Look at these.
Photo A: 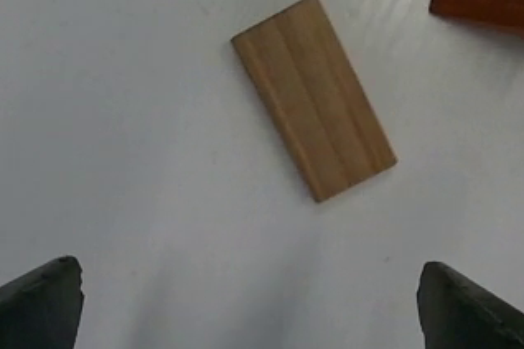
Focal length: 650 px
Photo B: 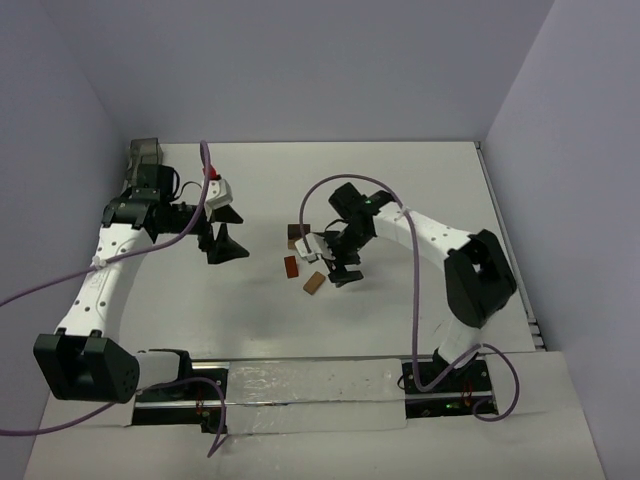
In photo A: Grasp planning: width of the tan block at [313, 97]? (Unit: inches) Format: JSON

{"answer_in": 1.1}

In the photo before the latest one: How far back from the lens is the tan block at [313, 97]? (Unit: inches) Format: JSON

{"answer_in": 8.0}

